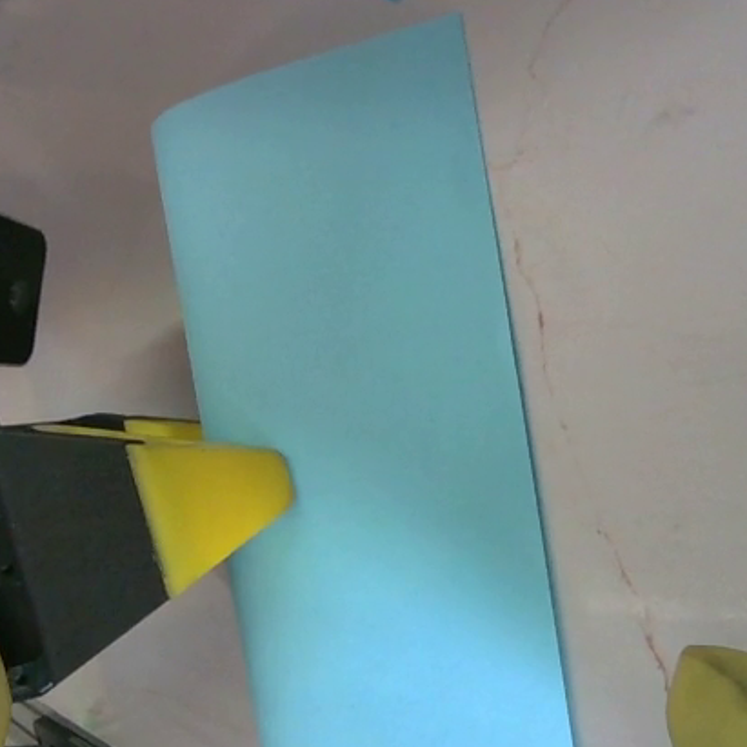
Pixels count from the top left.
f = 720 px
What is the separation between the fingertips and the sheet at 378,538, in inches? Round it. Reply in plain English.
The gap between the jaw tips and the sheet at 378,538 is about 4 inches.
